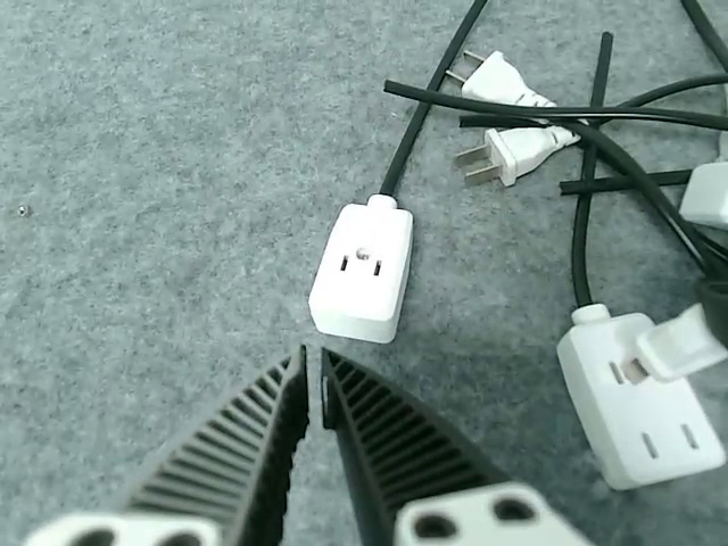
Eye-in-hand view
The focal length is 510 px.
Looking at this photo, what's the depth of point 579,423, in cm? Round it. Somewhere near 17 cm.
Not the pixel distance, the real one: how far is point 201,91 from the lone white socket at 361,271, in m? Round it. My estimate is 0.14 m.
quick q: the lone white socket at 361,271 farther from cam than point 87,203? No.
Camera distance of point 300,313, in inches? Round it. Depth: 8 in.
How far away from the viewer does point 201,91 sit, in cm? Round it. The depth is 25 cm.
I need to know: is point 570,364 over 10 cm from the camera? Yes.
